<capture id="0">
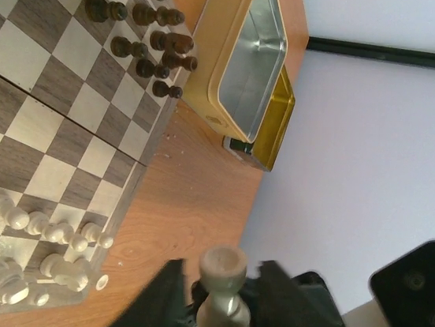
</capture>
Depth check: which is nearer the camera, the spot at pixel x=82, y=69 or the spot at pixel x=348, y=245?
spot at pixel x=82, y=69

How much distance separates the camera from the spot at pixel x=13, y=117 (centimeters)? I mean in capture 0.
18.4

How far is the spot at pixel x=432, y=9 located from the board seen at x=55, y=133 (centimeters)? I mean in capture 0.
76.2

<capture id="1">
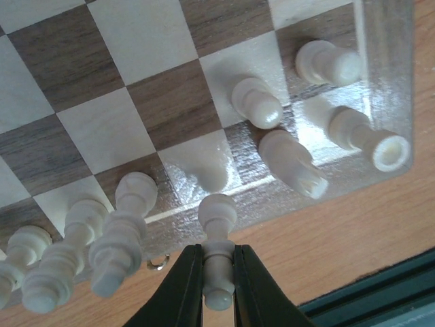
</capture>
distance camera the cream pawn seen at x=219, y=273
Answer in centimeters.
8.0

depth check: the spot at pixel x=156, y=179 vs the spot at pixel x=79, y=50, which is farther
spot at pixel x=156, y=179

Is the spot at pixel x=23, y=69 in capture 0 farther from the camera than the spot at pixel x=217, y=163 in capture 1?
yes

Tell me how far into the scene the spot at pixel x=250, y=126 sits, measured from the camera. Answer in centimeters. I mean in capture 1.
11.5

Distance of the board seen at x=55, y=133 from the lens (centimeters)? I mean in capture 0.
21.2

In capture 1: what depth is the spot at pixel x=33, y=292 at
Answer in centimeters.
8.2

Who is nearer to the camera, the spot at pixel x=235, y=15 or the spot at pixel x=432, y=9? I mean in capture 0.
spot at pixel x=235, y=15

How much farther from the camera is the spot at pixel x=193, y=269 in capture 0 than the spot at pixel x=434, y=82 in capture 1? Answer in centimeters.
43.6

